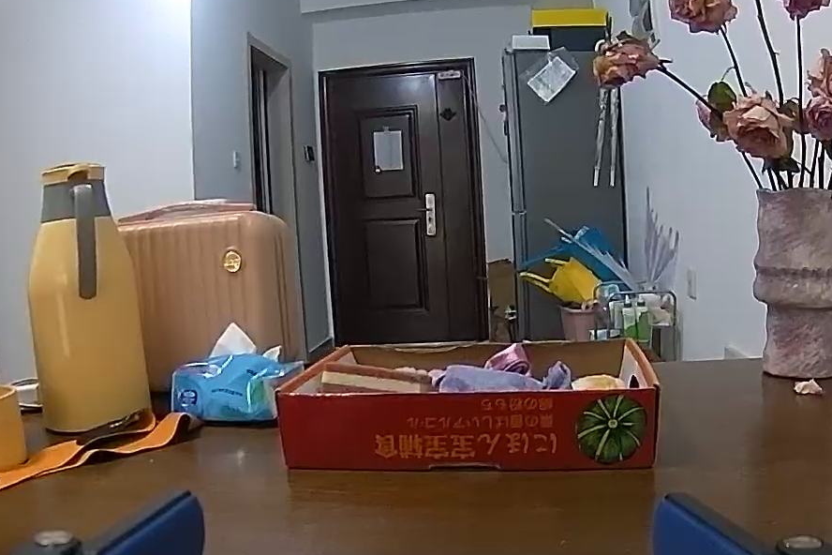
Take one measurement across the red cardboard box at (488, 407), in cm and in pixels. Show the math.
Physical size ≈ 31.9 cm
Edge pixels: (279, 412), (658, 403)
Apparent size = √((658 - 279)² + (412 - 403)²) = 379 px
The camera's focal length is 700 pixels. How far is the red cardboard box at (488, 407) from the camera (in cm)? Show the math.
Distance from the camera = focal length · physical size / apparent size = 700 · 31.9 / 379 = 58.9 cm
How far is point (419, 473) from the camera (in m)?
0.577
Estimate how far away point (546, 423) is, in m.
0.556
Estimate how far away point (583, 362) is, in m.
0.765
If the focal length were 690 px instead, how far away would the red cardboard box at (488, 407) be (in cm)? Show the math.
Distance from the camera = focal length · physical size / apparent size = 690 · 31.9 / 379 = 58.1 cm
